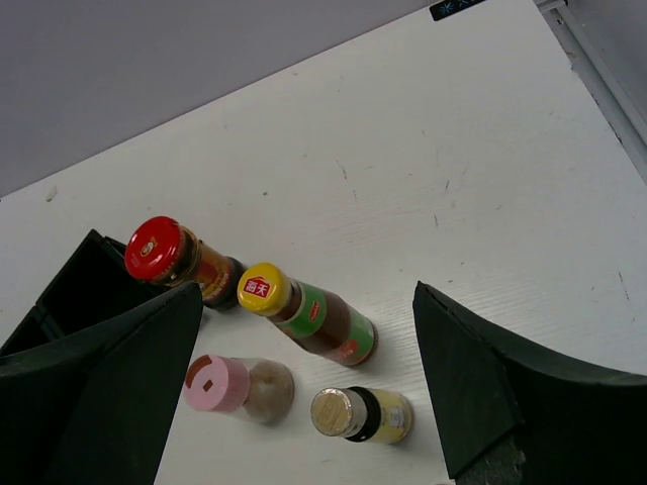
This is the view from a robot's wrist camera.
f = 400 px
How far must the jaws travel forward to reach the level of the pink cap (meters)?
0.038
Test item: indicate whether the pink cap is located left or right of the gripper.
left
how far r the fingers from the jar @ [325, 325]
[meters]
0.149
